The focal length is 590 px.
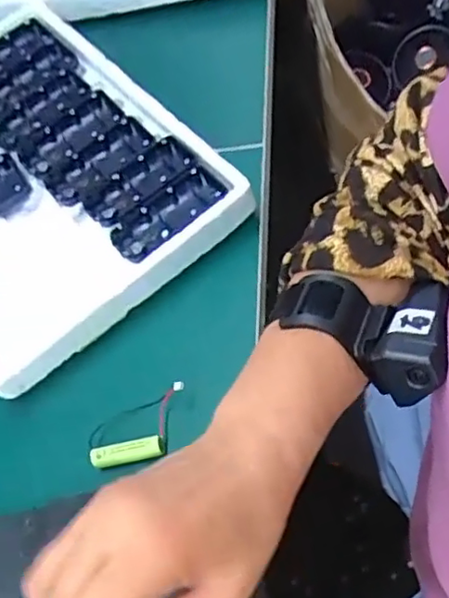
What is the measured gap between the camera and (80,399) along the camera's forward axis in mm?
454

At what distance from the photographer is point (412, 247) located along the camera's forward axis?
322 millimetres

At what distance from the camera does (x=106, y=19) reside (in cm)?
68.6

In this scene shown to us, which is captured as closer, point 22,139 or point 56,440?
point 56,440

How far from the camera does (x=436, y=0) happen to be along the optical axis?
0.843 metres

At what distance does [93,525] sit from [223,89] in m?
0.622

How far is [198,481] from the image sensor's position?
235 millimetres

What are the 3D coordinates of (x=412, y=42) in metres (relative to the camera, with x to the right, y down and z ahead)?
(0.250, -0.315, 0.842)

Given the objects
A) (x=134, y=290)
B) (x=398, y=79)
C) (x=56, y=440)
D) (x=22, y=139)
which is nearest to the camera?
(x=56, y=440)

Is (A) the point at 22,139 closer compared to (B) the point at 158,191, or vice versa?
(B) the point at 158,191

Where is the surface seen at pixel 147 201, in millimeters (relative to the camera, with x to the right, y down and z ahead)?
(-55, -68, 517)

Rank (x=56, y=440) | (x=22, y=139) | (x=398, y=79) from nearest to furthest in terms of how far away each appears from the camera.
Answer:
1. (x=56, y=440)
2. (x=22, y=139)
3. (x=398, y=79)

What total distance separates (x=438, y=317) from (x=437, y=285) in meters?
0.032

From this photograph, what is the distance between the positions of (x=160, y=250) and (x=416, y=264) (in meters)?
0.223

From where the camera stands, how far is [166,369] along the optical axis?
457 millimetres

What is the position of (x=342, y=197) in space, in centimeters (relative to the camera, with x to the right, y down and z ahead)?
(6.8, -5.2, 34.7)

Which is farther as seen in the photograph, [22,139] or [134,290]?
[22,139]

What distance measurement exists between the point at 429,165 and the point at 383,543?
2.715 feet

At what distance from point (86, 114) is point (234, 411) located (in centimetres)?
38.8

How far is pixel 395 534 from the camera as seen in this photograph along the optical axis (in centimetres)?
97.2

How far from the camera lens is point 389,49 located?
0.848 meters

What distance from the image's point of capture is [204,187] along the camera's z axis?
0.514 meters

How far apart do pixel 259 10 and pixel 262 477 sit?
0.554m
